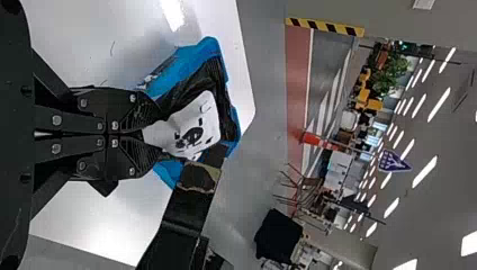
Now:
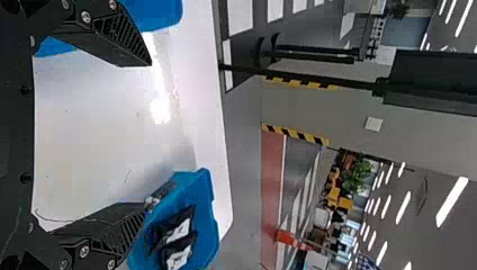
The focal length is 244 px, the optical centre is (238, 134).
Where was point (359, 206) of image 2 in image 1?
[388, 108]
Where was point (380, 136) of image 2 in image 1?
[431, 15]
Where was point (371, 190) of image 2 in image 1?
[404, 91]
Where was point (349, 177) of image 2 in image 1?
[381, 77]
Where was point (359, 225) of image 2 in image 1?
[386, 126]
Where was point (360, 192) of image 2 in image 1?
[391, 94]
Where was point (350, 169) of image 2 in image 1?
[383, 69]
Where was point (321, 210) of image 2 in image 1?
[348, 113]
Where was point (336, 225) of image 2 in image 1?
[363, 127]
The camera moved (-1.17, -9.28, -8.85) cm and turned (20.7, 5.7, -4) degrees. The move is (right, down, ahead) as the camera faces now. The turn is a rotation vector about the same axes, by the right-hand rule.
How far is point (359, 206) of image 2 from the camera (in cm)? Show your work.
Match in image 1: (388, 108)
Lens distortion: small
Corrected for the turn = (388, 108) rotated by (-20.7, -5.7, 4) degrees = (359, 206)
Disparity in x = 359 - 359 = 0 px, too small to triangulate
Estimated depth ≈ 958.7 cm
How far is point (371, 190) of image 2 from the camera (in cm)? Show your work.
Match in image 1: (404, 91)
Lens distortion: small
Corrected for the turn = (404, 91) rotated by (-20.7, -5.7, 4) degrees = (371, 190)
Disparity in x = 371 - 371 = 0 px, too small to triangulate
Estimated depth ≈ 955.2 cm
